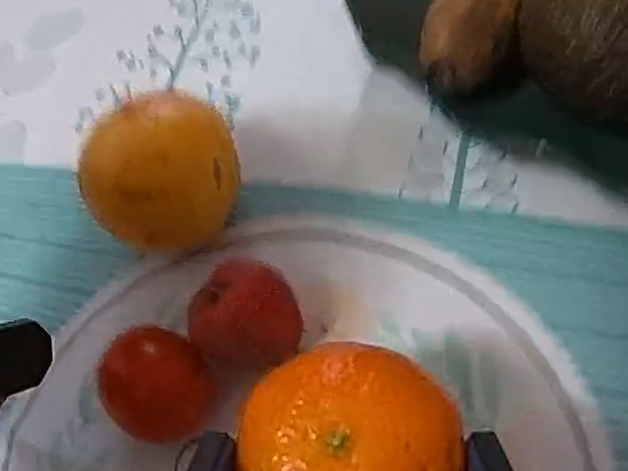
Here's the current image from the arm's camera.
The red fruit near (243, 314): how wide? Measure in inches. Number only.
Answer: 1.3
What depth would a depth sensor at the camera report for the avocado? Measure in inches. Number only.
Answer: 6.0
Compute the norm of the vector from the cherry tomato near (153, 377) to the red fruit near (243, 314). Measure in inches. Number only.
Answer: 1.2
Work out how far the red fruit near (243, 314) is from the camera's viewpoint. Measure in inches. Number only.
Answer: 6.5
